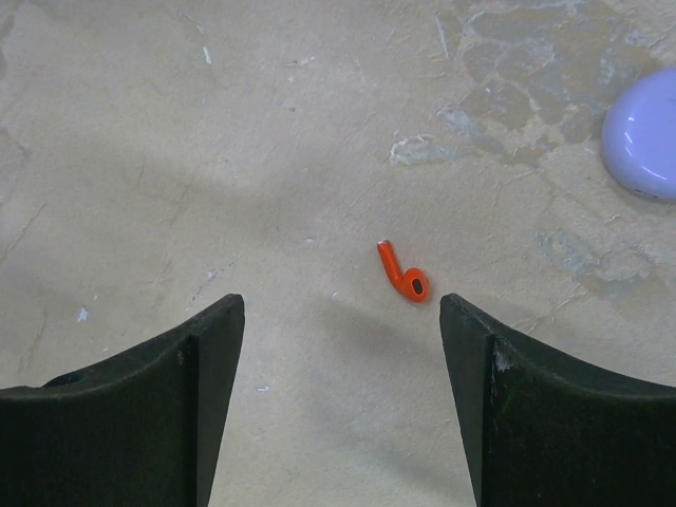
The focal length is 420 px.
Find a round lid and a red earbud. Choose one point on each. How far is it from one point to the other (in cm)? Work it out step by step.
Round lid: pixel (639, 126), depth ≈ 15.5 cm
Red earbud: pixel (412, 284), depth ≈ 17.6 cm
Offset across the image ≈ 10.3 cm
Depth offset = 17.6 - 15.5 = 2.1 cm
Straight-line distance = sqrt(offset across the image^2 + depth offset^2) = sqrt(10.3^2 + 2.1^2) = 10.5 cm
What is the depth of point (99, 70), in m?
0.216
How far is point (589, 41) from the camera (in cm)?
17.3
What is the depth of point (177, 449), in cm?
9.1
